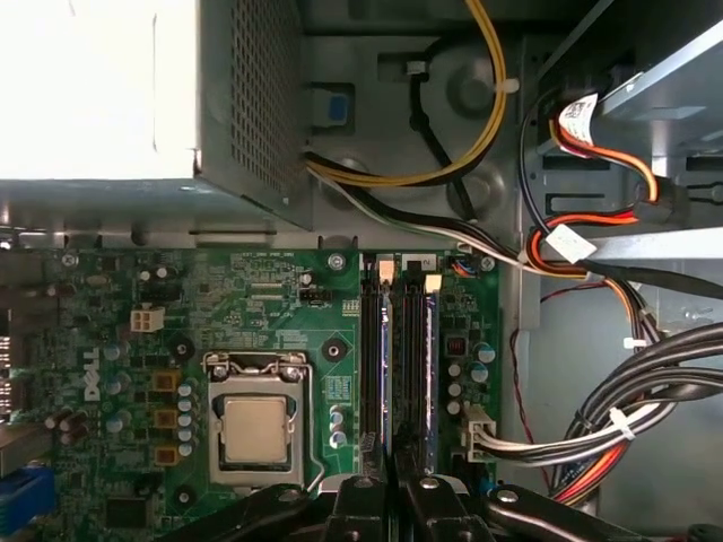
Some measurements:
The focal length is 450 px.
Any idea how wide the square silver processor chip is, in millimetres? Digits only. 31
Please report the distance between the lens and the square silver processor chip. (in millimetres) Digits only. 215
